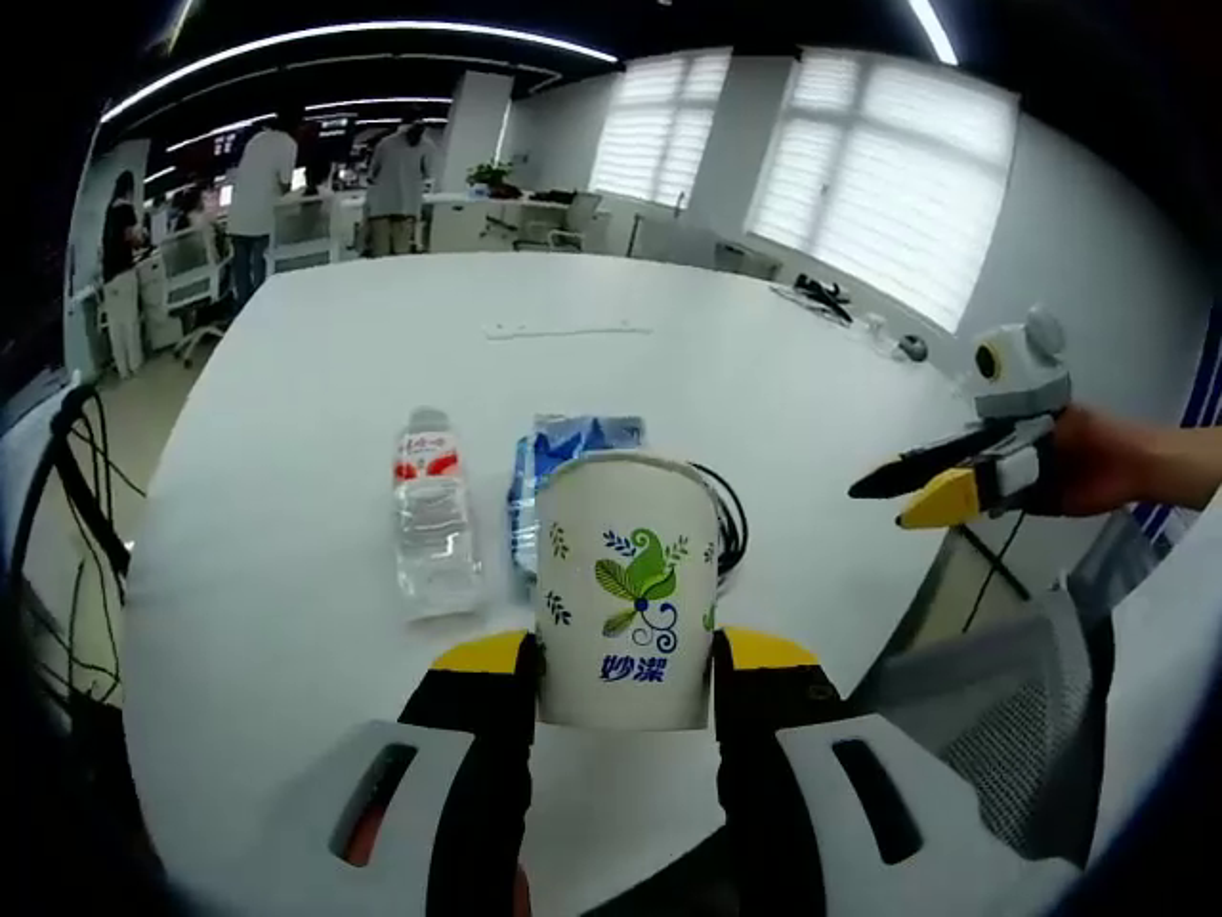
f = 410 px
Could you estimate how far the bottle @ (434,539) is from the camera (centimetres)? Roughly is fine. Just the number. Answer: 23
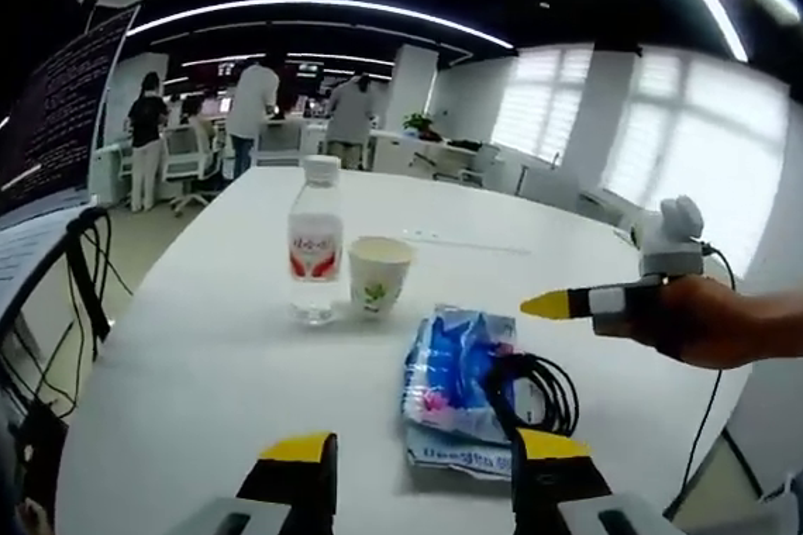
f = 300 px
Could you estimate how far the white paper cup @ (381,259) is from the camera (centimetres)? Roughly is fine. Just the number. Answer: 31
